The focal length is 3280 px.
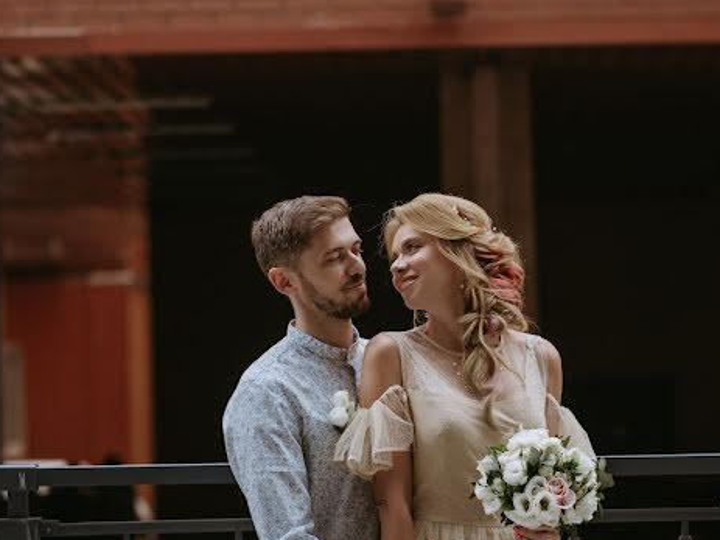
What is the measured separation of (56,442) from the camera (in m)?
63.5

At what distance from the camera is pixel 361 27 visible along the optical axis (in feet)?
67.0

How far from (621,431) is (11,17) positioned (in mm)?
19028

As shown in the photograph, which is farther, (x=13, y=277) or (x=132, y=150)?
(x=13, y=277)

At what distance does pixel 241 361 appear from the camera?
124 ft

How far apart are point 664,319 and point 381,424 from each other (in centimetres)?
3155

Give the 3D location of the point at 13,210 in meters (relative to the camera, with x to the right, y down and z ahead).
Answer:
(-4.09, -0.70, 38.65)

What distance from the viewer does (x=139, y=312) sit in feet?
201

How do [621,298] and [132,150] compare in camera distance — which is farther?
[621,298]

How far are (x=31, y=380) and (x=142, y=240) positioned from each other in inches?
555

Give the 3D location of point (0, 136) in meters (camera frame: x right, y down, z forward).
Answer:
(-2.93, -1.09, 26.74)

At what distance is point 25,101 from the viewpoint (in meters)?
23.7

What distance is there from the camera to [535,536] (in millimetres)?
7113

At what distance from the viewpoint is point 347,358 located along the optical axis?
7665mm

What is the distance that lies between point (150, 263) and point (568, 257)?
4926mm

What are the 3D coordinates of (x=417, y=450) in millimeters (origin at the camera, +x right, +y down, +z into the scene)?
(128, 402, 7295)

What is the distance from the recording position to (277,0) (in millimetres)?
20457

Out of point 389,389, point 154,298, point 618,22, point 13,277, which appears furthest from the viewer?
point 13,277

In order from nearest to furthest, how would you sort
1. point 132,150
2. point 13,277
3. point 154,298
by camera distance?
point 132,150 < point 154,298 < point 13,277

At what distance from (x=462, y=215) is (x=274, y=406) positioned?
596 mm

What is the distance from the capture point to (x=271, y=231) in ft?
24.1

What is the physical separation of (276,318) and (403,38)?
17396mm

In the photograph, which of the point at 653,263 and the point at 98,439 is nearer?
the point at 653,263
